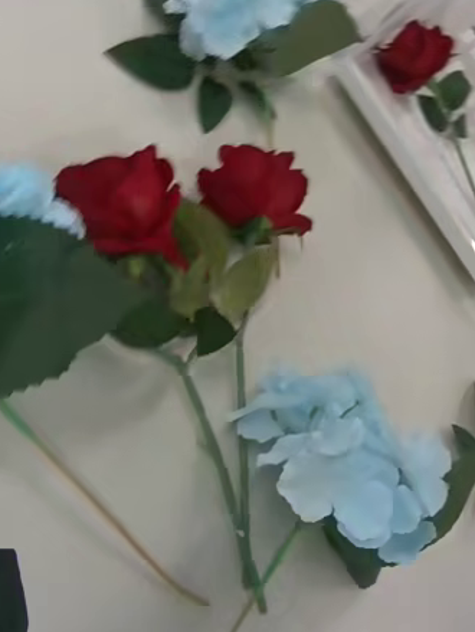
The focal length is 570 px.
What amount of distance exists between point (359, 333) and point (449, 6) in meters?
0.488

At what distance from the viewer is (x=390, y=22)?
0.584 meters

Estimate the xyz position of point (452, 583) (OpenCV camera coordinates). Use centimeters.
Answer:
(18.7, 23.3, 49.0)

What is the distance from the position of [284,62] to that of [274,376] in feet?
1.001

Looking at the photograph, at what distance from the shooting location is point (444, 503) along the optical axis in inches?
12.99

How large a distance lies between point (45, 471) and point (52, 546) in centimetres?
3.9

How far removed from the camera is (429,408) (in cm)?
54.0

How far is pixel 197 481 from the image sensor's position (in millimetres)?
376

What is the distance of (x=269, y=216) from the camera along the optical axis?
0.412 m

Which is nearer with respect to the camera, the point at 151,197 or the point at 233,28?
the point at 151,197

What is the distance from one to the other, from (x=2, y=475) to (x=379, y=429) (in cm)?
21.3

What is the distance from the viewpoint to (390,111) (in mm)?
636

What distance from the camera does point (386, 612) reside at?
437 mm

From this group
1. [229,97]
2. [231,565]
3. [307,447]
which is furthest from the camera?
[229,97]

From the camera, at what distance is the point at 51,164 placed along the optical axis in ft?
1.235

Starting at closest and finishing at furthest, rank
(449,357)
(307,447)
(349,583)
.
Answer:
(307,447) < (349,583) < (449,357)

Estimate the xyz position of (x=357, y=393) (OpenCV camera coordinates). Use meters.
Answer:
(0.078, 0.050, 0.363)

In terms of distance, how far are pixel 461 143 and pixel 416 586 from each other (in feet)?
1.786

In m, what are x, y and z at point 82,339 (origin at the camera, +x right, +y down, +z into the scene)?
(-0.062, 0.009, 0.231)

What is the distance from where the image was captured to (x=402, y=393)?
522 millimetres

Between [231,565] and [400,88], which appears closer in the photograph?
[231,565]

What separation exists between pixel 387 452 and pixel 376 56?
509mm

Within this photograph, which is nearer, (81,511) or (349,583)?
(81,511)
